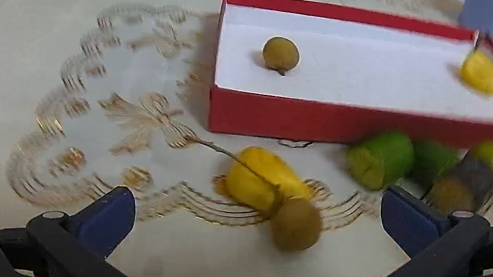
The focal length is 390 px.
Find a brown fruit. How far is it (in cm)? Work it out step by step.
Position in the image: (296, 225)
Edges: (293, 198), (299, 251)
Span in the image = √((299 − 293)² + (251 − 198)²) = 53 px
Actual span ≈ 2.7 cm
Distance = focal length × actual span ÷ span in the image = 390 × 2.7 ÷ 53 = 19.9 cm
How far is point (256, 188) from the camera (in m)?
0.200
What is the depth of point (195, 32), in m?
0.381
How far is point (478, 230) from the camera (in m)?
0.078
